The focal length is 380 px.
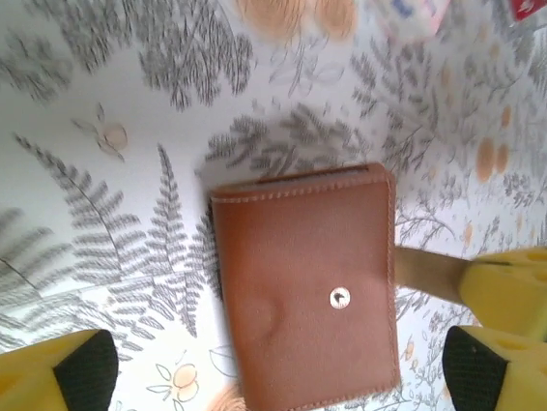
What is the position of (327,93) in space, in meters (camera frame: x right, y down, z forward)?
(0.027, -0.056, 0.188)

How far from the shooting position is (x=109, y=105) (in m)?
0.12

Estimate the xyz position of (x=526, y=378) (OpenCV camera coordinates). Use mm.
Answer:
(44, 30, 65)

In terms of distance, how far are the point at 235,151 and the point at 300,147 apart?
0.04 m

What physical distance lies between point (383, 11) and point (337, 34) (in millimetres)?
33

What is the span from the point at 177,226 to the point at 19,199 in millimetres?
52

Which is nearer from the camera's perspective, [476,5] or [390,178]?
[390,178]

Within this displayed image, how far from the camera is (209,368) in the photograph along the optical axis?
163mm

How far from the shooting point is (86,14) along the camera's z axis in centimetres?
11.4

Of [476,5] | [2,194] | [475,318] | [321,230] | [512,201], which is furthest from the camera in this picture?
[512,201]

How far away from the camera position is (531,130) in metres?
0.40

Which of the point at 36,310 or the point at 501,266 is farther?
the point at 501,266

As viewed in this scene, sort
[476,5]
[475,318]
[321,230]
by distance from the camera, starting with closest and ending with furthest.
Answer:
[321,230] < [476,5] < [475,318]

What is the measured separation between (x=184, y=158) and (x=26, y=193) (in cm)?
5.3

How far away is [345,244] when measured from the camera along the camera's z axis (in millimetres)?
151

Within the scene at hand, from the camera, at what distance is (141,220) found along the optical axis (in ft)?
0.44

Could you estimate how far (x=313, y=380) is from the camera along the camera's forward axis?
0.17 metres

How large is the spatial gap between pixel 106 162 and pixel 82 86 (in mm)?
25

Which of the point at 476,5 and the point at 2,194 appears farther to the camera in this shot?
the point at 476,5

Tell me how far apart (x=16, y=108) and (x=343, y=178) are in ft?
0.36

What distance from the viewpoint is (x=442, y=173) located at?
280 mm

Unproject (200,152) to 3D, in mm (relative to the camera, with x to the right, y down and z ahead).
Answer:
(-28, -21, 146)

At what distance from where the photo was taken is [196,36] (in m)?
0.14
